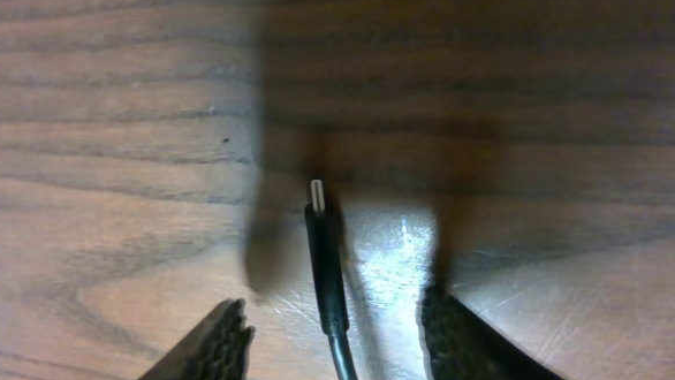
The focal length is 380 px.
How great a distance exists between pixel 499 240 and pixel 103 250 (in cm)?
10.6

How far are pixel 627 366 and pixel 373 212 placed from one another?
0.247ft

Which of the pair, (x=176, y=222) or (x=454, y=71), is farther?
(x=176, y=222)

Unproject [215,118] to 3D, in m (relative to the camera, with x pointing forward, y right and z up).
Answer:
(0.079, -0.026, 0.015)

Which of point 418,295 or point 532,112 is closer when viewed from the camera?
point 532,112

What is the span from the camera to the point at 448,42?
0.066m

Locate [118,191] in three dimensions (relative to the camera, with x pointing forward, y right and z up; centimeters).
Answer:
(9.4, -5.7, 0.0)

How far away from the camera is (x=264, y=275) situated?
100 millimetres

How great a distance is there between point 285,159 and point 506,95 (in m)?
0.045

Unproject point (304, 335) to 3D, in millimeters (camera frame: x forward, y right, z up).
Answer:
(109, -10, -43)

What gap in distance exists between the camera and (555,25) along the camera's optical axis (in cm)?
6.3

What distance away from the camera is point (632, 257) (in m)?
0.080

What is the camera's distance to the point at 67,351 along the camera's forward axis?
5.33 inches

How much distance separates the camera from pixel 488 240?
84 millimetres

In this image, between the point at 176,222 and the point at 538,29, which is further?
the point at 176,222

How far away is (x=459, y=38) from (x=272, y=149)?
0.042 metres

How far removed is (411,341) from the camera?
0.103 m

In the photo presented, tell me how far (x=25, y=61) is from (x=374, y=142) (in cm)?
7.9

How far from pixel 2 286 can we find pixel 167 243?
0.242 ft

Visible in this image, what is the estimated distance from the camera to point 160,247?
0.101 meters

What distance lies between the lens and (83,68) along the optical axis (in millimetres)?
79
